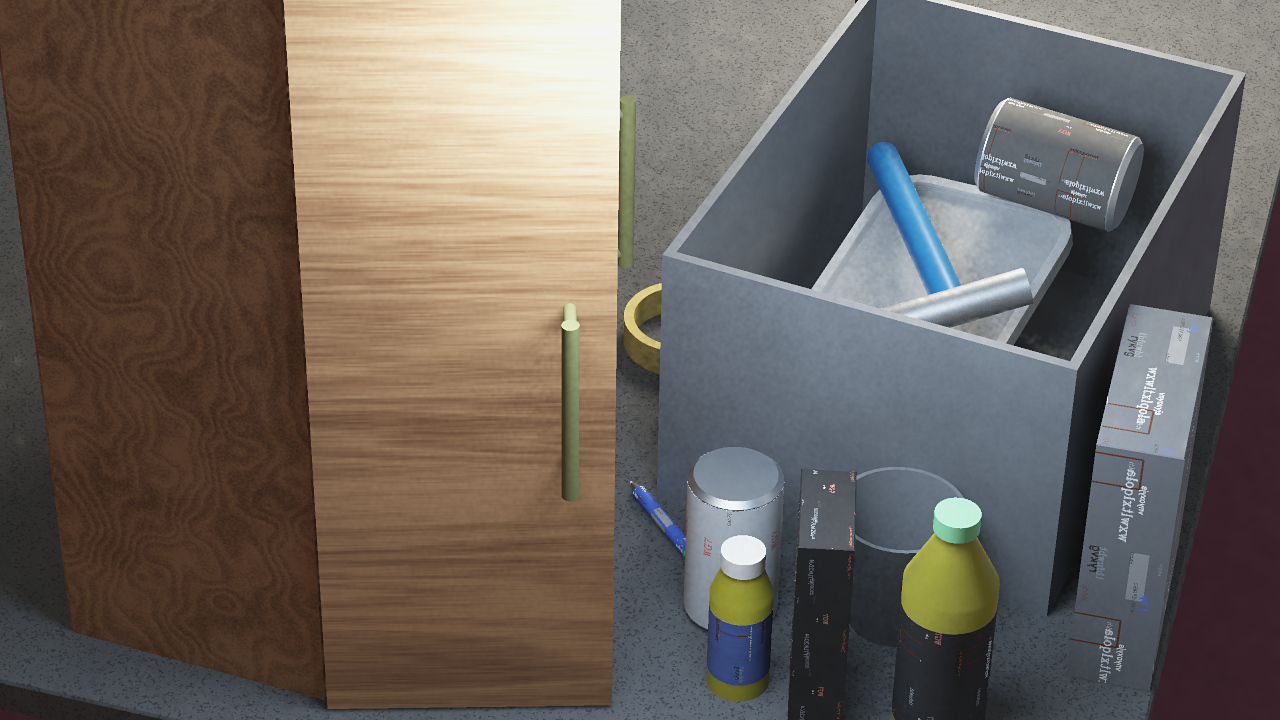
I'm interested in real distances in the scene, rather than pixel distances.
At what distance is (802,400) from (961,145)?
0.395 m

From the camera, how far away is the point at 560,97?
6.209 ft

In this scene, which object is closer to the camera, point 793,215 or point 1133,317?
point 1133,317

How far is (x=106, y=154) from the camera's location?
6.483 feet

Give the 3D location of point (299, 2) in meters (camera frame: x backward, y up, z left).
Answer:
(-1.847, 0.204, 0.194)

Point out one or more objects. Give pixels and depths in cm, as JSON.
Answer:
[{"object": "box", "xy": [822, 594], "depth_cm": 209.6}, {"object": "bottle", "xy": [946, 622], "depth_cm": 208.8}]

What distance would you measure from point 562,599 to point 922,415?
0.934 feet

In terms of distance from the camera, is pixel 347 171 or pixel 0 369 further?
pixel 0 369

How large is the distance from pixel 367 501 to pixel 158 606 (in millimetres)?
212

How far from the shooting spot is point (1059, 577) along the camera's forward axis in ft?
7.481

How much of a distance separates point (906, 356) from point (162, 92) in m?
0.557

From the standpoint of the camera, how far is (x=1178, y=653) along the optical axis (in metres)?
3.416

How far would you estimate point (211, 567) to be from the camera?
2161 millimetres

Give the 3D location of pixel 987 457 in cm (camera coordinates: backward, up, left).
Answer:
(-221.6, -6.7, -23.7)

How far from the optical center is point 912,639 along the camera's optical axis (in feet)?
6.931

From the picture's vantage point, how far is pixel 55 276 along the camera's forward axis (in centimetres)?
205.2

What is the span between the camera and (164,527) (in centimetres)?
215.4

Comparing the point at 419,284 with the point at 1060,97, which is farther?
the point at 1060,97
